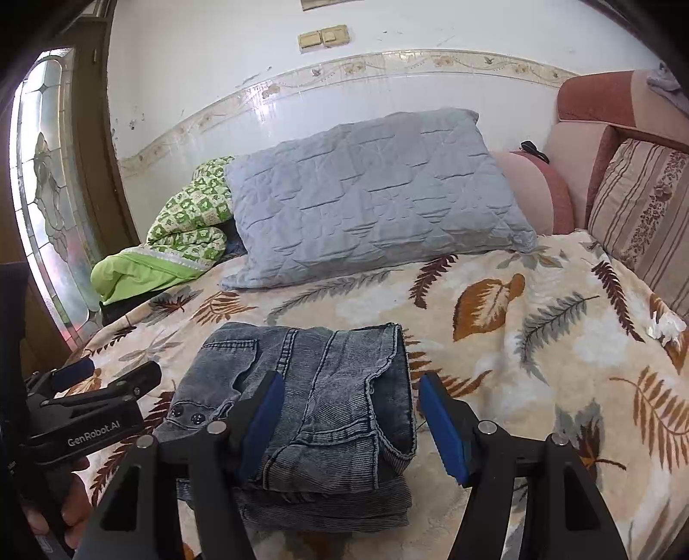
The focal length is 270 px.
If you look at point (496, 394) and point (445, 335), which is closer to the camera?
point (496, 394)

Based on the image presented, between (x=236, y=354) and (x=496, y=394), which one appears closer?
(x=496, y=394)

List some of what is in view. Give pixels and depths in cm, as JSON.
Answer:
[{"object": "pants", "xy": [327, 409], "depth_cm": 18.0}]

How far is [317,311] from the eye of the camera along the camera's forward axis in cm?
41.3

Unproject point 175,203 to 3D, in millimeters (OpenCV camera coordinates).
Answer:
(-491, -283, 594)

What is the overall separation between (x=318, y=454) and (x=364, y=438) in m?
0.033

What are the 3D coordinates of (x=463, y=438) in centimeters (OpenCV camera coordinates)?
(3.7, 4.4, 7.2)

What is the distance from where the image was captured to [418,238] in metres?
0.454

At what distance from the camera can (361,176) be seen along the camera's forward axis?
1.588 ft

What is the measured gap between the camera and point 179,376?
0.316 metres

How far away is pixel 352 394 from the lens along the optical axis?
0.562ft

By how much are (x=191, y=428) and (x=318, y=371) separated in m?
0.134

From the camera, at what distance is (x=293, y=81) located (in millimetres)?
659

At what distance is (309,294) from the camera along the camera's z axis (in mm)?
463

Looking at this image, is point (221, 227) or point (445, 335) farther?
point (221, 227)

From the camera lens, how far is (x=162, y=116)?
28.31 inches

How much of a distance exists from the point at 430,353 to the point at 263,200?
455 millimetres

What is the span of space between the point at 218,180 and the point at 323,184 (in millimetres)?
397
